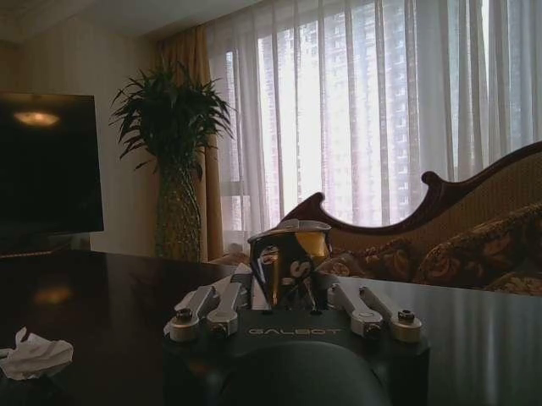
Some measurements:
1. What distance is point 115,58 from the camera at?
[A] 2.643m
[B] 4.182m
A
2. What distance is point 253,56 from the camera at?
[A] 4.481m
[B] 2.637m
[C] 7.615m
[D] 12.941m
B
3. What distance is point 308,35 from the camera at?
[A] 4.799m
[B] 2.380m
B
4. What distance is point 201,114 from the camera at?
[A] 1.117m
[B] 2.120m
B
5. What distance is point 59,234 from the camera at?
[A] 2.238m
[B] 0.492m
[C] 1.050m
A
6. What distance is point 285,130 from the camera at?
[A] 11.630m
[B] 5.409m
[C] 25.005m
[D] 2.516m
D
